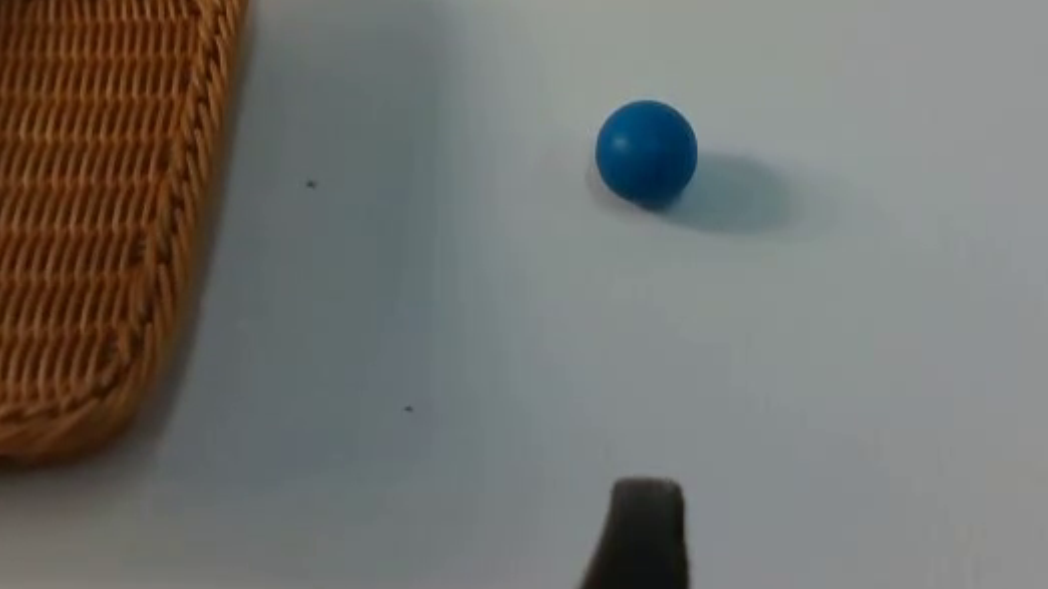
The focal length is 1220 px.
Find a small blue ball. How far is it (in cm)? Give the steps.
Location: (646, 149)
Edges: (646, 101), (646, 207)
Apparent span = 207 - 101 = 106 px
Physical span ≈ 4.5 cm
Depth = focal length * physical span / apparent span = 1220 * 4.5 / 106 = 51.8 cm
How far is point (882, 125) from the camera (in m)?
0.565
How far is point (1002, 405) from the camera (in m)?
0.472
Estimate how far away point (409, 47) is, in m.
0.582
